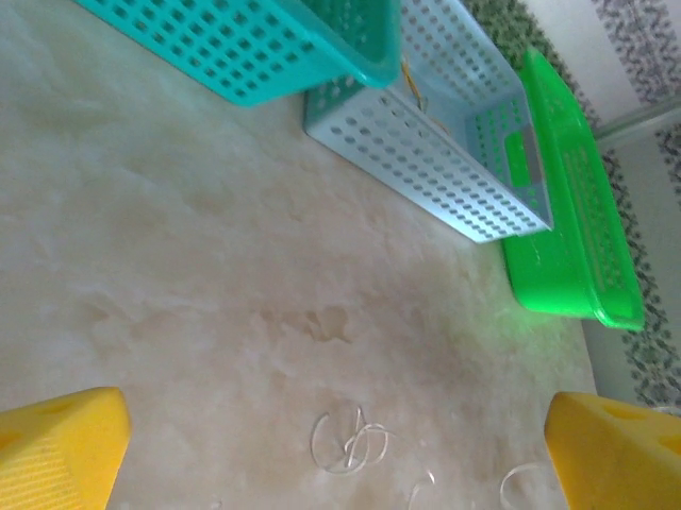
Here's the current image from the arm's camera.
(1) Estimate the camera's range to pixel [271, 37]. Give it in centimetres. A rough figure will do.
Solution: ~21 centimetres
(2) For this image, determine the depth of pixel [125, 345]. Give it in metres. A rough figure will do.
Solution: ~0.19 metres
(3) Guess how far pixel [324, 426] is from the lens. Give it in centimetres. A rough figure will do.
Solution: ~26 centimetres
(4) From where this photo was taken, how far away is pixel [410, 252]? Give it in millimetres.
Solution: ~386 millimetres
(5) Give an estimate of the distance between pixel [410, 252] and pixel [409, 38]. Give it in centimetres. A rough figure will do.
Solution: ~25 centimetres
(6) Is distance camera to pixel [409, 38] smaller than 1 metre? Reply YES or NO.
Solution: YES
